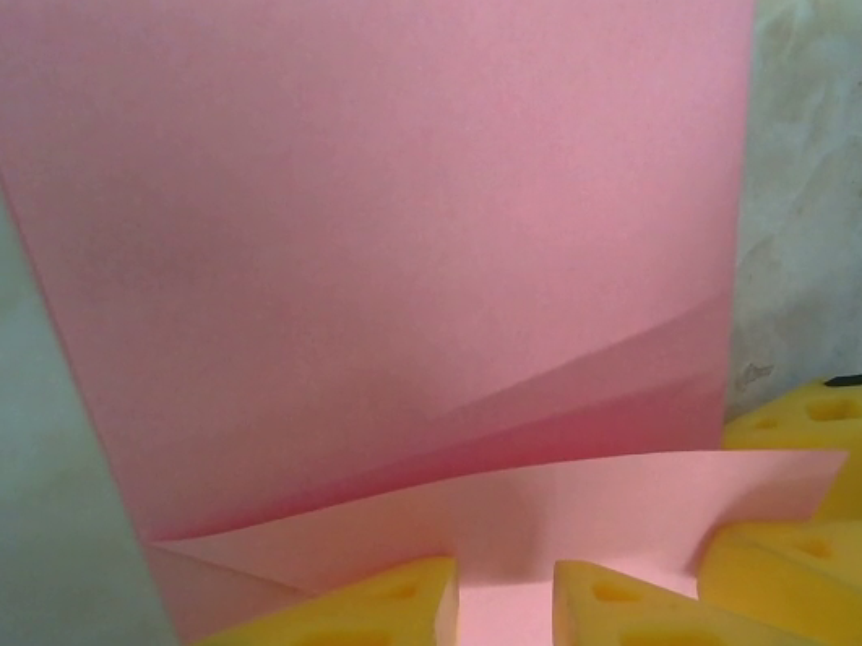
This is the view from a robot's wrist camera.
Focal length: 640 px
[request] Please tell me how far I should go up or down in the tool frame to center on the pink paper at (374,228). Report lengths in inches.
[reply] Go 2.0 in up.
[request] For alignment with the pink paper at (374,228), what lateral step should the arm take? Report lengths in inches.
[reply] Estimate: 0.6 in left.
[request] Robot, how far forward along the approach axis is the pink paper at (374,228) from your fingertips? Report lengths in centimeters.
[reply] Approximately 0.7 cm.
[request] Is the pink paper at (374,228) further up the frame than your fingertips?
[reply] Yes.
